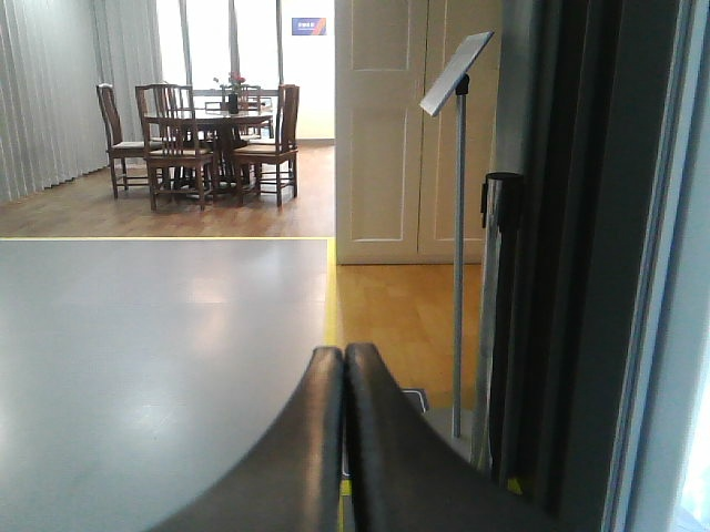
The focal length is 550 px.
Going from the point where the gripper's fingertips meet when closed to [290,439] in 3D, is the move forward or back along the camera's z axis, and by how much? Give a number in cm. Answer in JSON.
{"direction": "back", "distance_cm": 4.0}

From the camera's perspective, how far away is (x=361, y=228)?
285.5 cm

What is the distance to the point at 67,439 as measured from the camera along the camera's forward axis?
162.6 cm

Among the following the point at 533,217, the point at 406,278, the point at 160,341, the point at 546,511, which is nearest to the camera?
the point at 546,511

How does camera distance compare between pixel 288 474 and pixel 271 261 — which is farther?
pixel 271 261

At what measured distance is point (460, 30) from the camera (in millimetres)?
2581

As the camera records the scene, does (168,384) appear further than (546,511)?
Yes

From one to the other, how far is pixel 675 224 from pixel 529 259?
0.688m

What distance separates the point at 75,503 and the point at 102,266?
1.791 metres

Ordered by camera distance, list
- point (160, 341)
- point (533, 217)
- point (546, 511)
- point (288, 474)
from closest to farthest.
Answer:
point (288, 474) → point (546, 511) → point (533, 217) → point (160, 341)

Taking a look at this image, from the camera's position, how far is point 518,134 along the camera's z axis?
3.567 feet

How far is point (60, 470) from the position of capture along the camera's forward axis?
150.2 cm

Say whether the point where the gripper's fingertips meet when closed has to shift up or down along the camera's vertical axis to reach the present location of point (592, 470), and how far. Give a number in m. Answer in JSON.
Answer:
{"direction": "down", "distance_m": 0.140}

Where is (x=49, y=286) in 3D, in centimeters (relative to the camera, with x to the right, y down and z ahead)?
(-143.9, 21.2, 274.1)

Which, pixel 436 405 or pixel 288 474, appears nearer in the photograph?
pixel 288 474

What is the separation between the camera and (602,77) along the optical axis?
38.6cm

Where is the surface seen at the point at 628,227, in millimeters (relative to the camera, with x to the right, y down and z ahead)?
(193, -11, 370)

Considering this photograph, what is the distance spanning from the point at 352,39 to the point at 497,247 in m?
1.854

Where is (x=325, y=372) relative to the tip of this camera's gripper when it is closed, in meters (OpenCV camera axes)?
(-0.003, -0.006, -0.019)

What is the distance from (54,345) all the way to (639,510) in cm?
220.5

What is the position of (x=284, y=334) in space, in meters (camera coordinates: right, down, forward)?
(-0.225, 0.365, 2.206)

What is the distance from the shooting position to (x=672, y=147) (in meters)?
0.347

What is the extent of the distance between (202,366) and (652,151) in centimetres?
185.4

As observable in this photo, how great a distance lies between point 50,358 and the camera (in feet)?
6.792

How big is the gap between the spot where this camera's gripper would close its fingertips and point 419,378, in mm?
1822

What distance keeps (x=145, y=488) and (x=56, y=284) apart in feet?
5.501

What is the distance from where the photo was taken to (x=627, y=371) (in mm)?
387
